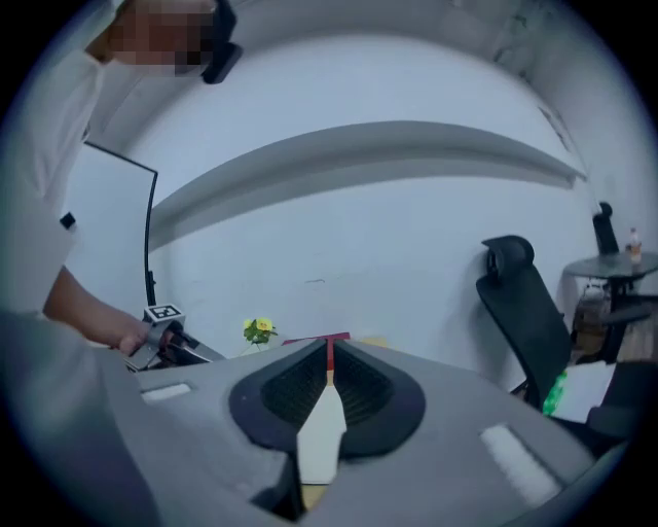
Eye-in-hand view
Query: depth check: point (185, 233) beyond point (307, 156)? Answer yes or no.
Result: Yes
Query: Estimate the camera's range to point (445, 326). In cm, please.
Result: 51.1 centimetres
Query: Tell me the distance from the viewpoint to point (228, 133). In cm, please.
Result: 49.4 centimetres
